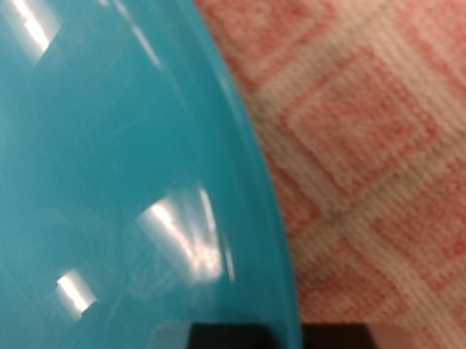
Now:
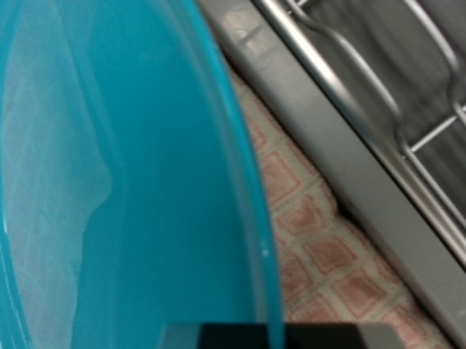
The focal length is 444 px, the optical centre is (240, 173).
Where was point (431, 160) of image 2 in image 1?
out of view
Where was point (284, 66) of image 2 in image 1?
out of view
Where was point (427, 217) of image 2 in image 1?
out of view
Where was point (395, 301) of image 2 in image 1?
out of view
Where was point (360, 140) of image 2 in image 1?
out of view
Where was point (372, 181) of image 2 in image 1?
out of view
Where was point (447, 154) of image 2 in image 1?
out of view
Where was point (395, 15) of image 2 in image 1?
out of view
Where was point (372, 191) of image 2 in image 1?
out of view
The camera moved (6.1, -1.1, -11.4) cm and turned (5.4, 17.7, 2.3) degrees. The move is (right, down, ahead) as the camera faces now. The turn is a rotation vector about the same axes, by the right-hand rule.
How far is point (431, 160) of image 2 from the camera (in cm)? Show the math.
In image 1: out of view, so can't triangulate
Depth by eye ≈ 24.0 cm
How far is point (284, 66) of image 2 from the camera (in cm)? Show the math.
In image 1: out of view, so can't triangulate
Depth by eye ≈ 15.3 cm
